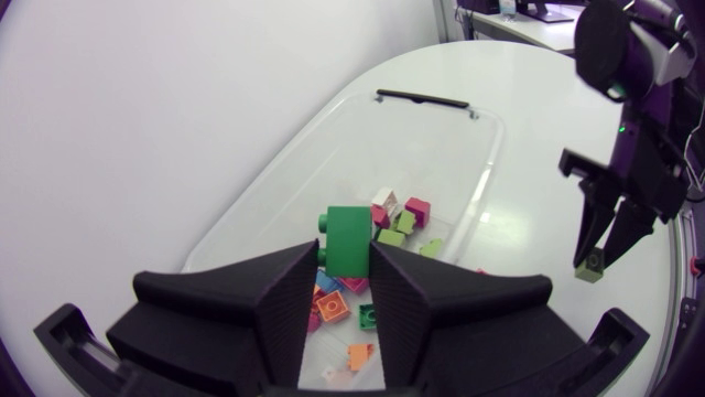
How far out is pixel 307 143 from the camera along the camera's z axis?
0.266 metres

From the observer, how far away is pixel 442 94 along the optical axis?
0.539 meters

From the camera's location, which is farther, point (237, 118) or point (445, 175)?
point (237, 118)

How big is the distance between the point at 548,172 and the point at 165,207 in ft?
2.291

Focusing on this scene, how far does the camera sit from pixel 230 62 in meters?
0.436

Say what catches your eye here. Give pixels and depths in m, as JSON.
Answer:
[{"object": "container", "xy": [264, 210], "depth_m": 0.248}]

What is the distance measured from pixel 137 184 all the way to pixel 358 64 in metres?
0.705

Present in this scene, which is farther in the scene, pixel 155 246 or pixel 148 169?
pixel 155 246

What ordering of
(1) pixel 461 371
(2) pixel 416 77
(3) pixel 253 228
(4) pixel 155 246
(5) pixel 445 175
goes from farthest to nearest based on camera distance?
(2) pixel 416 77 → (4) pixel 155 246 → (5) pixel 445 175 → (3) pixel 253 228 → (1) pixel 461 371

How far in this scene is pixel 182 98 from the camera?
0.380 metres

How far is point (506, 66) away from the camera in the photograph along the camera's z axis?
54.5cm

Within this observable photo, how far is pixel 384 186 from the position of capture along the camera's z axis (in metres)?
0.377

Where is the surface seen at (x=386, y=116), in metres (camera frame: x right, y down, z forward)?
(0.051, -0.074, 0.282)

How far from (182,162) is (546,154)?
2.228 feet

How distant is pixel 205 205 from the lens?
472 mm

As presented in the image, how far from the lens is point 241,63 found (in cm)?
45.7

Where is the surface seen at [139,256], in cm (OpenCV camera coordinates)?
(-40.5, 15.3, 35.9)

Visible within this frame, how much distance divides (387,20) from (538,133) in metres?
0.713
